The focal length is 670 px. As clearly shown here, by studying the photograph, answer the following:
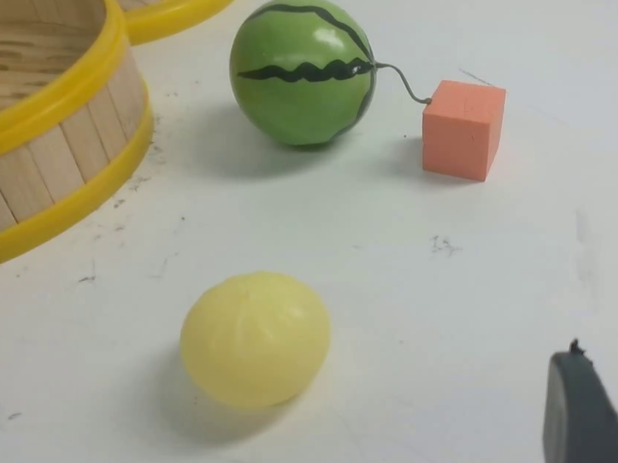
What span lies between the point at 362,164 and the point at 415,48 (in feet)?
0.44

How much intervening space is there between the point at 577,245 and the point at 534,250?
0.065 ft

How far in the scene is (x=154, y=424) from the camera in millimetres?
256

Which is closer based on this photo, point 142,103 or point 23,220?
point 23,220

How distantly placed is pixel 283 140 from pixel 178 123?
79mm

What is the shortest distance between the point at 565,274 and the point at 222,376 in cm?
15.7

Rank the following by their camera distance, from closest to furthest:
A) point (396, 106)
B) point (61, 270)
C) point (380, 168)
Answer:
point (61, 270) < point (380, 168) < point (396, 106)

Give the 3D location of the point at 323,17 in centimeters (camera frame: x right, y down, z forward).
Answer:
(0.7, -10.4, 32.8)

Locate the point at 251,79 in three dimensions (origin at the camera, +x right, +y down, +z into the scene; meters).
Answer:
(-0.028, -0.075, 0.336)

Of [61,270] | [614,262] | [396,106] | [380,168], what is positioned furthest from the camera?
[396,106]

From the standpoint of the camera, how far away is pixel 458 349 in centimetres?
26.5

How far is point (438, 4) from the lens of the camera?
50.0 cm

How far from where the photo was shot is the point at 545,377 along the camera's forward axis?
25.1cm

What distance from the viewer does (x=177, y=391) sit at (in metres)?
0.27

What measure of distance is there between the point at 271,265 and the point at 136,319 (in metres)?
0.06

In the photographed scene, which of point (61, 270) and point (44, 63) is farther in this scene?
point (44, 63)

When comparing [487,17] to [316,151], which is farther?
[487,17]

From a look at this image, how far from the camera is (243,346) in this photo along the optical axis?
9.21 inches

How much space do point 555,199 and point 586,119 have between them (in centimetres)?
7.7

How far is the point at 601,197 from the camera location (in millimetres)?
324

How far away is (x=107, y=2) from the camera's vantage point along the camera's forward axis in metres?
0.38

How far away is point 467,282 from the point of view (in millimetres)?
292

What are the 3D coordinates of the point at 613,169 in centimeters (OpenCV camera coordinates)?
(16.0, -3.3, 33.9)
